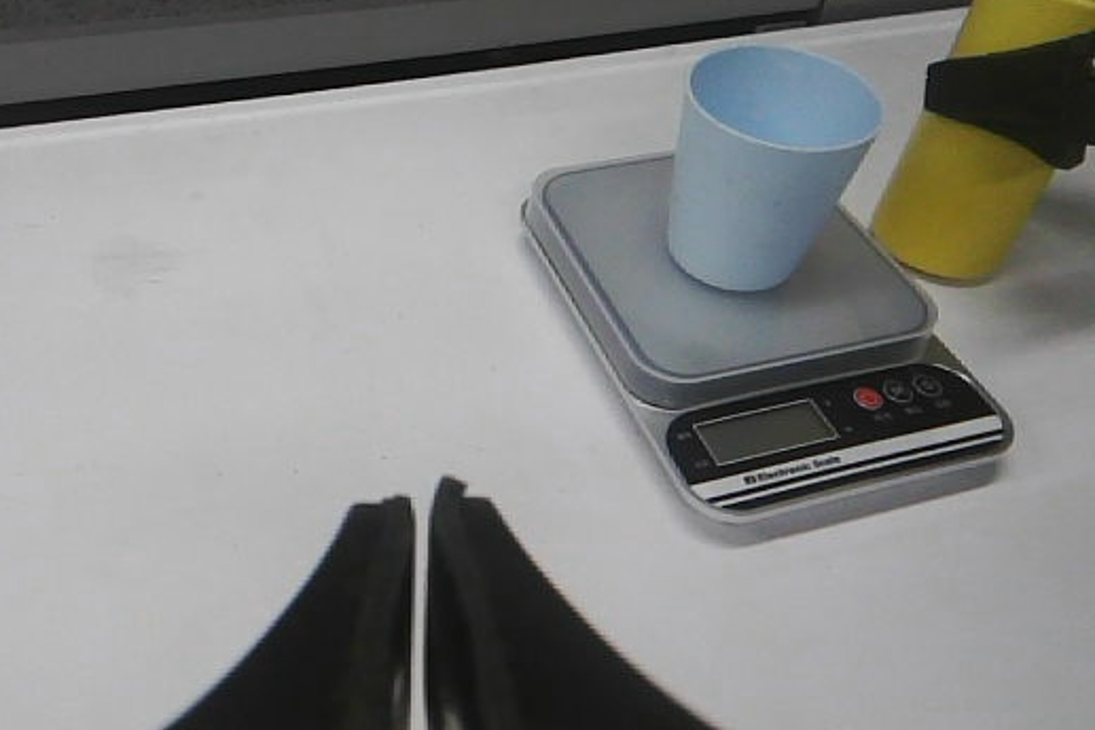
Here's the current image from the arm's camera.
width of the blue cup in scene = 6.5 cm
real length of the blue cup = 10.0 cm
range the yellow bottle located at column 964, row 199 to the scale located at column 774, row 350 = 13.7 cm
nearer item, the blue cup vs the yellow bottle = the blue cup
